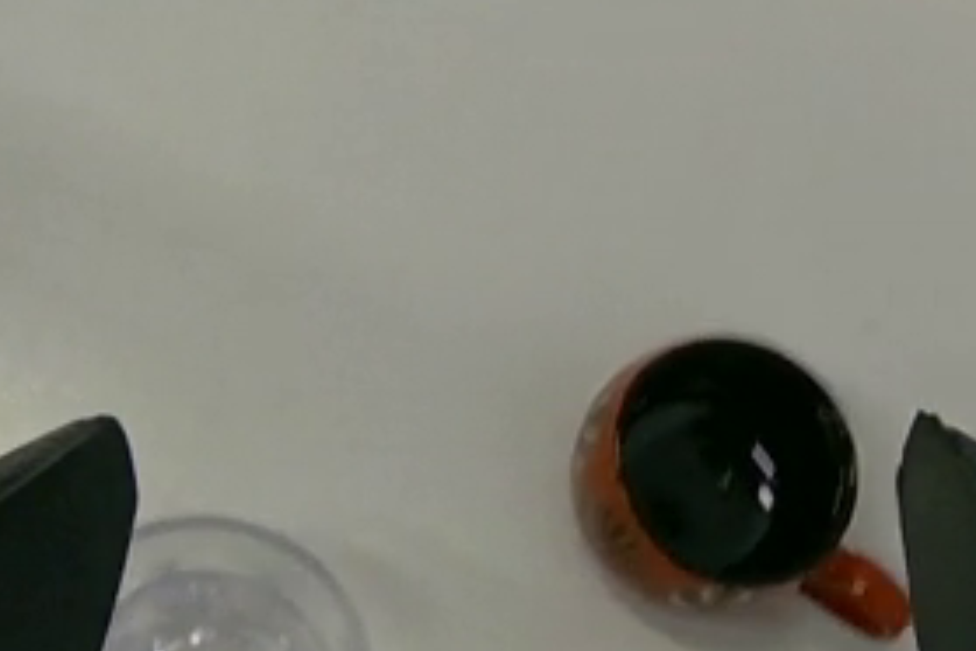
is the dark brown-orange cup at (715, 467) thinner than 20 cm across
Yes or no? yes
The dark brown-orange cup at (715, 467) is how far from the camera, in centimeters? 43.3 cm
